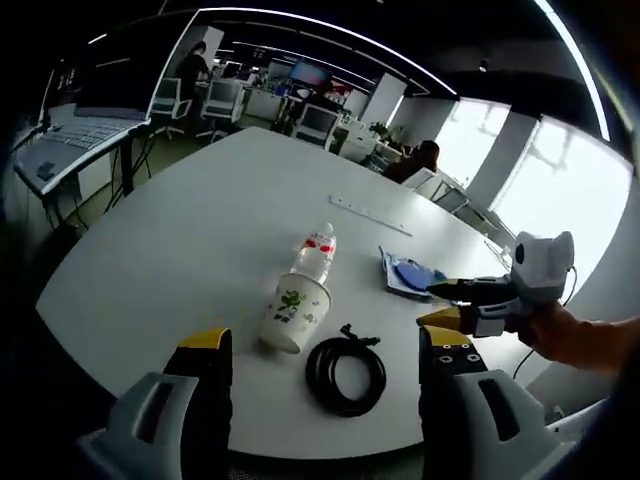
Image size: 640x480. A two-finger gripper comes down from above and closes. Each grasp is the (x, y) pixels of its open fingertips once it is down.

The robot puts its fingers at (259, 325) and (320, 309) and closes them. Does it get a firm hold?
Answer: No

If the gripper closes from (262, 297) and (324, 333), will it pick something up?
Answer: Yes

